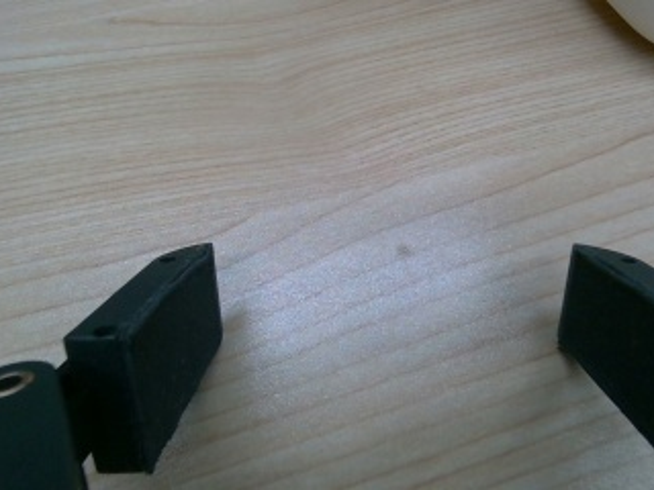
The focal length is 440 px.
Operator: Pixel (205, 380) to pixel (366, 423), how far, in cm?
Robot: 3.7 cm.
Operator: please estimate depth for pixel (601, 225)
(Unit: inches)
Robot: 4.6 in.
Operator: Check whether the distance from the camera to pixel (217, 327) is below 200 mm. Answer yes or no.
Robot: Yes.
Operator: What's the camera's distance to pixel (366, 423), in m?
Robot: 0.095 m.
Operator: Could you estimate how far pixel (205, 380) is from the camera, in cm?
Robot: 10.0 cm.
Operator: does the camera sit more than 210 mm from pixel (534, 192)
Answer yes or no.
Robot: No.
